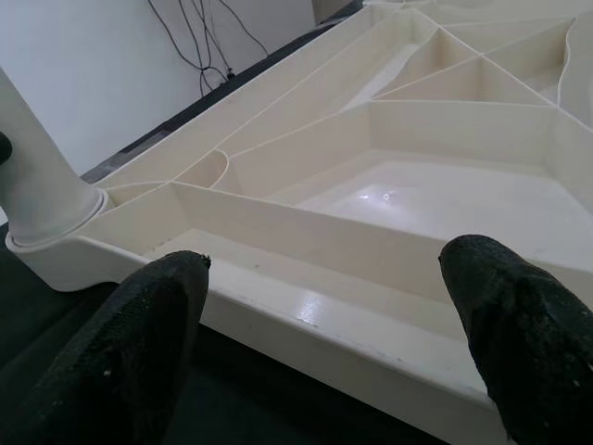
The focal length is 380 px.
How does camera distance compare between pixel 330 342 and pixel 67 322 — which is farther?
pixel 67 322

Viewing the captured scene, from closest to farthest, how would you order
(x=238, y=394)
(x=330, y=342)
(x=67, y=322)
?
1. (x=330, y=342)
2. (x=238, y=394)
3. (x=67, y=322)

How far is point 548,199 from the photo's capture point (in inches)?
7.28

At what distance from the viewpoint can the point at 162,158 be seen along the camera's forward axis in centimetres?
25.7

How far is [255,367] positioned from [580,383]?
120 mm

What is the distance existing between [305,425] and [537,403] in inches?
3.52

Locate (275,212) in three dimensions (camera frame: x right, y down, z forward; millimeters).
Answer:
(-9, -1, 182)

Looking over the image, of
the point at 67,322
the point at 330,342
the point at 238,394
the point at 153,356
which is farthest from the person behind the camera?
the point at 67,322

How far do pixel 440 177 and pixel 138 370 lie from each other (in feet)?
0.648

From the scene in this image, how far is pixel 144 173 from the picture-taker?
24.7 cm

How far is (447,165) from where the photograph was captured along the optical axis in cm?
22.7

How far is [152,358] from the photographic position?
0.223 feet

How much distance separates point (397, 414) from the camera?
0.363 ft

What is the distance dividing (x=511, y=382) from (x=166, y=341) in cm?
6.6

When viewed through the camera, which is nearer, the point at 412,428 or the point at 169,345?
the point at 169,345

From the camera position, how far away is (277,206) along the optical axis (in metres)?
0.179

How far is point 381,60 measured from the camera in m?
0.392

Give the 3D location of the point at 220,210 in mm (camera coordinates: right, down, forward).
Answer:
(-40, -3, 207)

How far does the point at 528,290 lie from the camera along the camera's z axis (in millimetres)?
68

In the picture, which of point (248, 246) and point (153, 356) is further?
point (248, 246)

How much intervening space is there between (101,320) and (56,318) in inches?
7.03

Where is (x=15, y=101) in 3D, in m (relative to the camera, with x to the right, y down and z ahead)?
(-0.139, -0.057, 0.189)

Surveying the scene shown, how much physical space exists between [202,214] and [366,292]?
108mm
